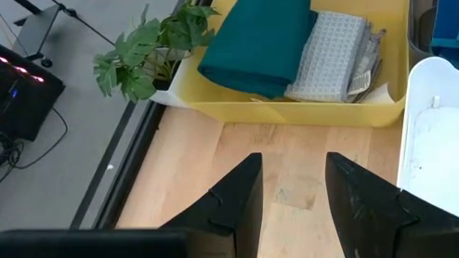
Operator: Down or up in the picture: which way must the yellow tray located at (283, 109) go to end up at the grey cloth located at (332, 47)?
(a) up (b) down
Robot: a
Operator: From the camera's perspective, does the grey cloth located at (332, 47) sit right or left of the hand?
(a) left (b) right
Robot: b
